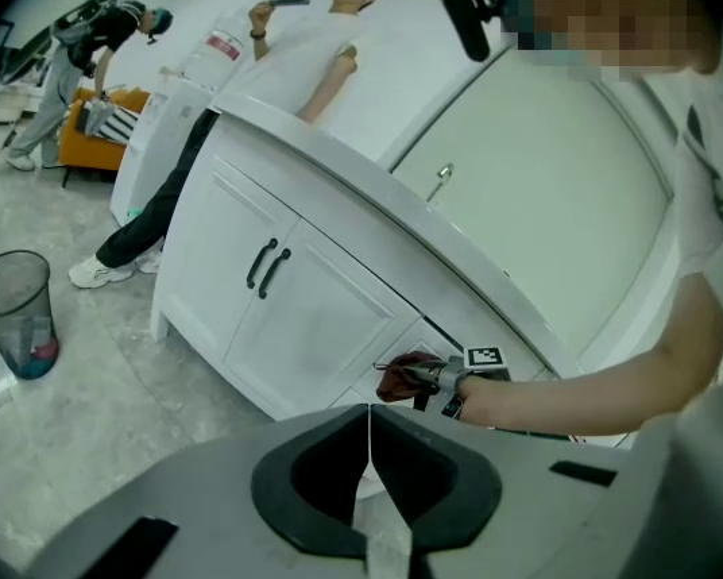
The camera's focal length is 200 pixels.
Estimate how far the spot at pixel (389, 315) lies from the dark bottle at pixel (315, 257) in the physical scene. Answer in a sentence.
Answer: I don't see any dark bottle in this image.
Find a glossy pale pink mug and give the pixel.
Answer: I can't tell, because I don't see any glossy pale pink mug.
Can you see the cabinet? Reply YES or NO.
Answer: YES.
how far away is the spot at pixel (426, 235) from the camera in this shot
Tell me briefly.
Answer: About 11.6 inches from the camera.
